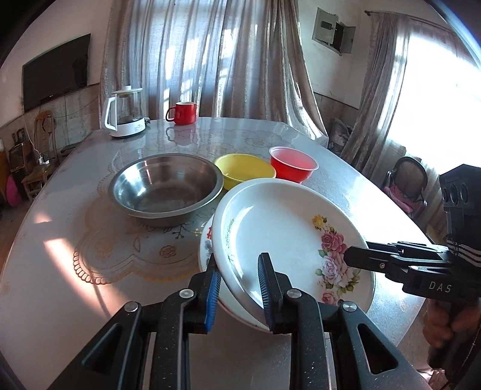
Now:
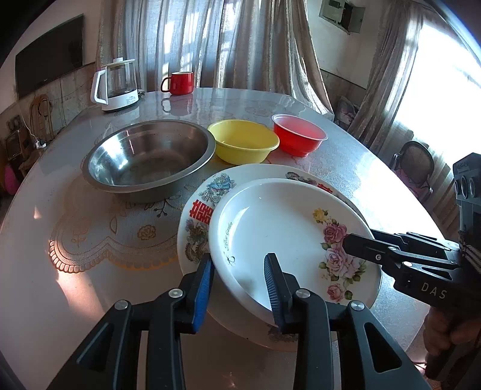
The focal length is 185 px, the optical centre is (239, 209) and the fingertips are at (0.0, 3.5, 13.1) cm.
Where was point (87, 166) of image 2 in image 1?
[112, 191]
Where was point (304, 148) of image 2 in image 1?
[297, 177]
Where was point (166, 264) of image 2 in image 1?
[186, 276]
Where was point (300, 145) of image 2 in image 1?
[294, 176]
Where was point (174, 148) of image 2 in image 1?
[187, 180]
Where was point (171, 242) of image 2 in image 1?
[190, 259]
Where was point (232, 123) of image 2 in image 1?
[234, 157]
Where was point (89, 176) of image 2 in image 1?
[114, 200]
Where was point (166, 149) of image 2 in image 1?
[180, 180]
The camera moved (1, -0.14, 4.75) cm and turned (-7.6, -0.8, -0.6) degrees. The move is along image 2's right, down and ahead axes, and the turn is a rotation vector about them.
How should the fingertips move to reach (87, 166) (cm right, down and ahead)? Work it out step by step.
In image 1: (112, 191)
Lens distortion: too large to triangulate
Depth by eye ≈ 16.1 cm
Right of the camera ≈ -18.1 cm
Down from the camera ≈ -5.2 cm
Offset = (right, down, depth) - fingertips = (-18.1, -5.2, 16.1) - (0.0, 3.5, 13.1) = (-18.1, -8.7, 3.0) cm
Between the fingers? no
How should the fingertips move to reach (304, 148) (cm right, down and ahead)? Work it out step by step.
In image 1: (297, 177)
Lens distortion: small
With the camera's turn undone = (297, 177) rotated by (7.6, 0.8, 0.6) degrees = (302, 151)
Disparity in y = 151 - 148 = 3 px, too small to triangulate
Depth by eye ≈ 30.5 cm
Right of the camera ≈ 11.7 cm
Down from the camera ≈ -11.1 cm
Offset = (right, down, depth) - fingertips = (11.7, -11.1, 30.5) - (0.0, 3.5, 13.1) = (11.7, -14.6, 17.4) cm
Between the fingers? no
